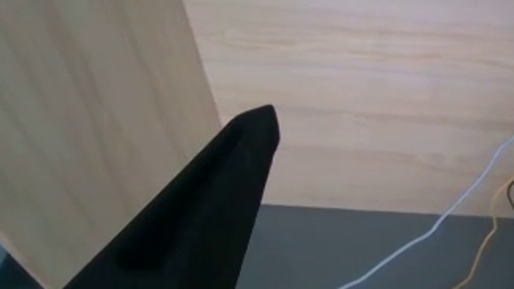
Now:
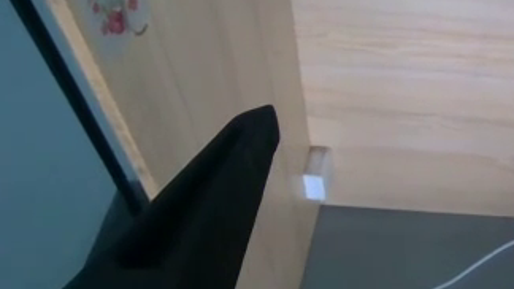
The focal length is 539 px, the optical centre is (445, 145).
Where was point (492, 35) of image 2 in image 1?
[387, 30]
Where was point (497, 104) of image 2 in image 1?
[404, 100]
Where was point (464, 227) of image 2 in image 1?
[390, 225]
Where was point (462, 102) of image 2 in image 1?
[369, 98]
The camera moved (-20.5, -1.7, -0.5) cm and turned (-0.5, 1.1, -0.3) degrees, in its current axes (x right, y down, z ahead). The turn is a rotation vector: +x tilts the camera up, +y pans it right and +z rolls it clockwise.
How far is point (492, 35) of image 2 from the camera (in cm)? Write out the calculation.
Match in image 1: (387, 30)
Lens distortion: small
Corrected for the turn = (387, 30) rotated by (0.5, -1.1, 0.3) degrees = (377, 24)
Parallax in x = 377 - 492 = -115 px
Pixels from centre = 377 - 445 = -68 px
Depth = (focal length * move right - pixels from centre * move ahead) / parallax = (539 * (-20.5) - (-68) * (-0.5)) / (-115) = (-11049.5 - 34) / (-115) = -11083.5 / (-115) = 96.4 cm
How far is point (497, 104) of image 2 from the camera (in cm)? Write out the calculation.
Match in image 1: (404, 100)
Lens distortion: small
Corrected for the turn = (404, 100) rotated by (0.5, -1.1, 0.3) degrees = (394, 95)
Parallax in x = 394 - 497 = -103 px
Pixels from centre = 394 - 445 = -51 px
Depth = (focal length * move right - pixels from centre * move ahead) / parallax = (539 * (-20.5) - (-51) * (-0.5)) / (-103) = (-11049.5 - 25.5) / (-103) = -11075 / (-103) = 107.5 cm
